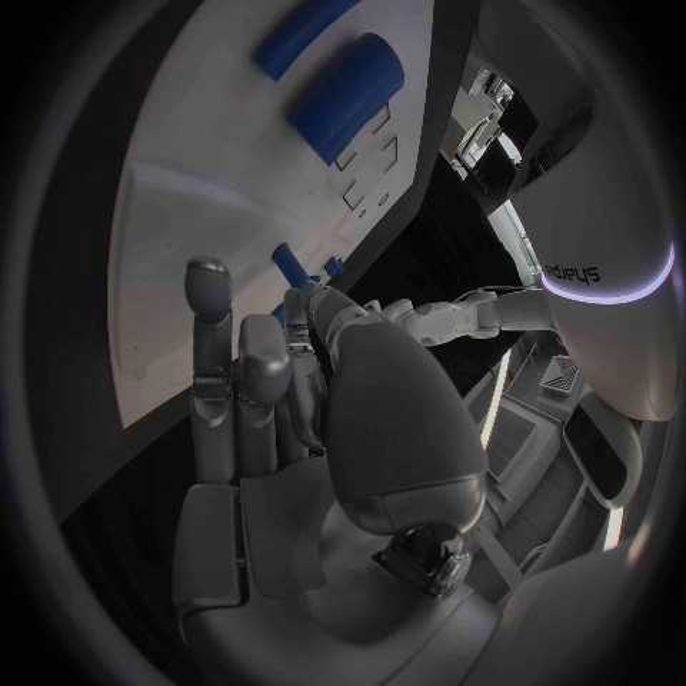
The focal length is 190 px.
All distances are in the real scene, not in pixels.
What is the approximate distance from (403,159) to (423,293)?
116.4 centimetres

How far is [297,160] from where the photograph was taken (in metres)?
0.106

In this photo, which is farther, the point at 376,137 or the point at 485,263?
the point at 485,263

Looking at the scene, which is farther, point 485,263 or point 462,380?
point 462,380

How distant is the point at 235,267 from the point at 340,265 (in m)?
0.215

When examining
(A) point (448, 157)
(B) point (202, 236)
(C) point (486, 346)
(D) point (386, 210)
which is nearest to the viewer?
(B) point (202, 236)

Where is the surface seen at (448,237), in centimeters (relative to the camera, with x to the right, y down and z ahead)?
(78.2, -59.0, 114.1)

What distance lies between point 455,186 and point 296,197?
59.97 inches

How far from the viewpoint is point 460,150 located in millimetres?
1008

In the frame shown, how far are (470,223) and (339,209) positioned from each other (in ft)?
4.661

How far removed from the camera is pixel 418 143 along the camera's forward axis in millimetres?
191

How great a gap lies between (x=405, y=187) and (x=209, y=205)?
334 millimetres

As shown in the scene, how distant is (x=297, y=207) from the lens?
5.74 inches

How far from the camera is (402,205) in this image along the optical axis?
1.318 ft

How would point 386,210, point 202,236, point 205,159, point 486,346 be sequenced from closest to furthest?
point 205,159 < point 202,236 < point 386,210 < point 486,346

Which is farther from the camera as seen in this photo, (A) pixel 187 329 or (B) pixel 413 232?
(B) pixel 413 232

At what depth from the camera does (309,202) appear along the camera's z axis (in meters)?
0.151

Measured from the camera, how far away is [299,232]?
15.6 cm

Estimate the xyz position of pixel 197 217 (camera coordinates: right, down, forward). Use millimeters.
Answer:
(-69, -49, 73)

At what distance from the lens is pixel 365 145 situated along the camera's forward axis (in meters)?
0.118

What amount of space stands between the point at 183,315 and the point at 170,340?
0.023 metres

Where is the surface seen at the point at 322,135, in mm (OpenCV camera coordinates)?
(-7, -83, 75)

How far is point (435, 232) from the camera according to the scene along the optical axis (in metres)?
1.155
